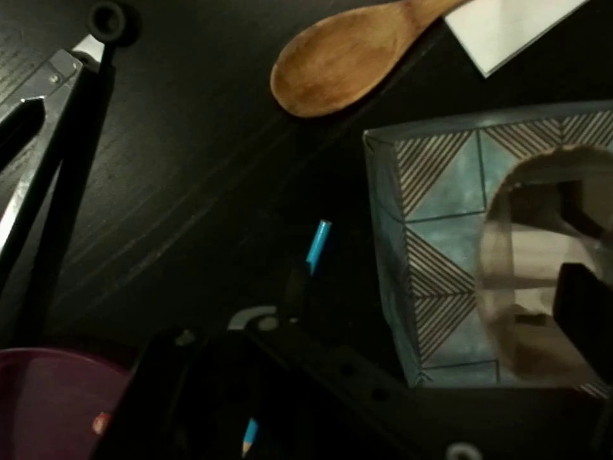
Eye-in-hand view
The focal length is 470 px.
What's the range from the camera to the spot at pixel [244, 266]?
1. 30.8 centimetres
2. 64.9 centimetres
3. 136.7 centimetres

1

Looking at this photo, what's the depth of the spot at pixel [129, 81]?
1. 45.3 centimetres
2. 28.6 centimetres

2

I'm trying to tell which is farther from the camera, the spot at pixel [561, 226] or the spot at pixel [211, 80].
1. the spot at pixel [211, 80]
2. the spot at pixel [561, 226]

1

Depth of the spot at pixel [30, 374] from the viewer?
1. 67.0 centimetres
2. 32.5 centimetres

2

i need the depth for the spot at pixel [122, 36]
1. 55.4 centimetres
2. 13.9 centimetres
3. 27.8 centimetres

3

